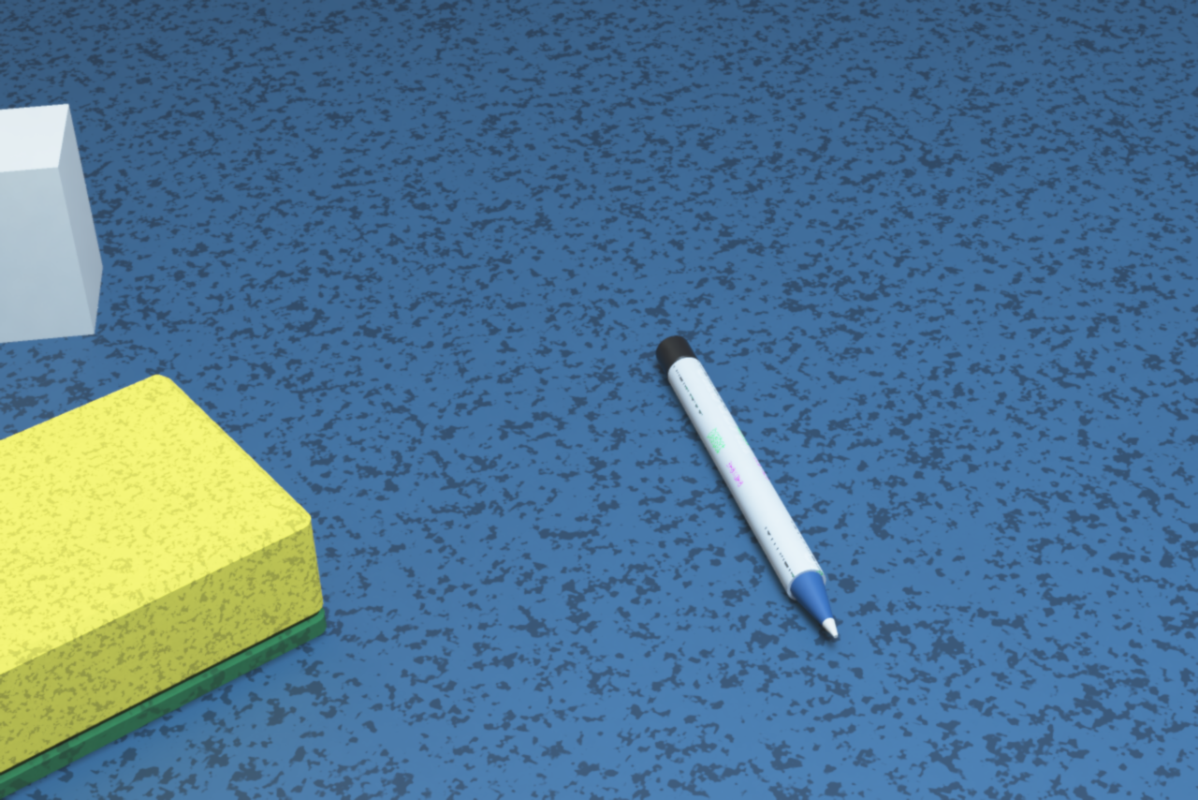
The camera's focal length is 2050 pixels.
1. Need depth of the pen seen at (746, 480) from the camera. Use millimetres. Leave out the unit.
484
2. Checking: how far is the spot at (222, 568) from my camera right now? Use millimetres. Leave out the unit.
430
3. Tell me the distance from the camera to the spot at (119, 659). Use millimetres. Leave out the unit.
424
4. whats closer to the camera the spot at (60, 409) or the spot at (104, 473)
spot at (104, 473)
5. Pick the nearer of the spot at (279, 481) and the spot at (42, 659).
spot at (42, 659)
6. Estimate how far from the lens the spot at (151, 417) is. Use millimetres. Leave out the unit.
468
7. distance the pen seen at (746, 480) and the spot at (279, 481)
Use millimetres. Leave out the unit.
115
